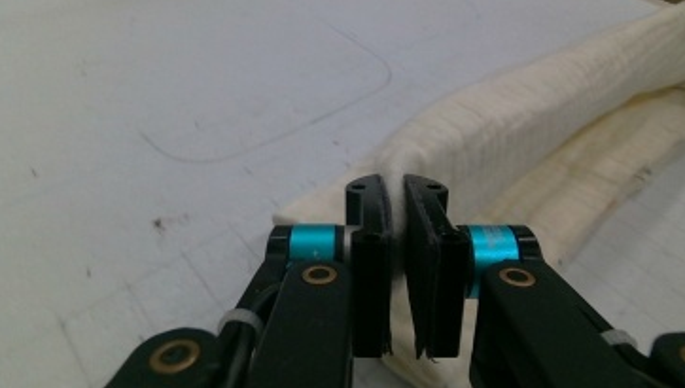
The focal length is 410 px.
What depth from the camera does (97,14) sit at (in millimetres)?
250

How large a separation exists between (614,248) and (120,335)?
0.187m

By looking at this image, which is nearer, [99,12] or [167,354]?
[167,354]

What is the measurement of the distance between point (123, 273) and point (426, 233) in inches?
4.19

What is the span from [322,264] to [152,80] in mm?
181

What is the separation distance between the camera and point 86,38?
230 millimetres

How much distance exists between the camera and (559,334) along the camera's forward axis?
2.20 inches

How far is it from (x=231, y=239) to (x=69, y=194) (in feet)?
0.214

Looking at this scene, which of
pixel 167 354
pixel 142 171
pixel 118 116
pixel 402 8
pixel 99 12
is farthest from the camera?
pixel 402 8

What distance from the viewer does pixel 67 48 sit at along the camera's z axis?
8.72 inches

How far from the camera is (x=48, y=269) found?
0.134 metres

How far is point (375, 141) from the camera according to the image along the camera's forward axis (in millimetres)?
198

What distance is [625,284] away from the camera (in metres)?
0.157

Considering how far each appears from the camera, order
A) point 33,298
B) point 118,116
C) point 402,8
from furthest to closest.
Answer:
point 402,8 > point 118,116 > point 33,298

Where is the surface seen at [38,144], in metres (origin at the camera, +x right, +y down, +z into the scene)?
(-0.126, -0.020, 0.171)

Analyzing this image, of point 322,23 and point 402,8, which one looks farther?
point 402,8

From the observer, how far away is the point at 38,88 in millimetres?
196

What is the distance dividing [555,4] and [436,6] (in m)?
0.123

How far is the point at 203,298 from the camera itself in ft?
0.438

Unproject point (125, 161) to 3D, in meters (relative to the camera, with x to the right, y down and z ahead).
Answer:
(-0.089, -0.013, 0.170)

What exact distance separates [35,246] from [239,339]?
11.7 cm

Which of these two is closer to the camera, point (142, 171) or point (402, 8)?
point (142, 171)

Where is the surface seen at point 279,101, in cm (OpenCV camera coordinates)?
(-3.2, -4.8, 21.1)
